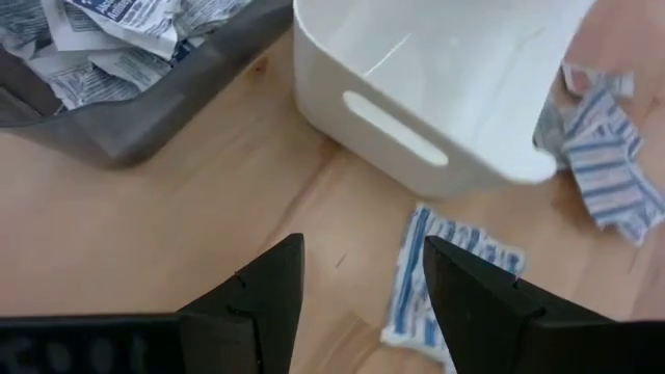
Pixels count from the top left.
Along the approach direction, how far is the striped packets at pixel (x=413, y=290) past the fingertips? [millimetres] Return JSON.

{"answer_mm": 72}

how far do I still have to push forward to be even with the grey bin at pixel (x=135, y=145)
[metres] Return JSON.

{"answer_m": 0.071}

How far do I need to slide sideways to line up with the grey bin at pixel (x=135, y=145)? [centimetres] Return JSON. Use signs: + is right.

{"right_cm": -11.2}

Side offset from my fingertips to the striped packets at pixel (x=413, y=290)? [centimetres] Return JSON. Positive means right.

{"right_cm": 3.6}

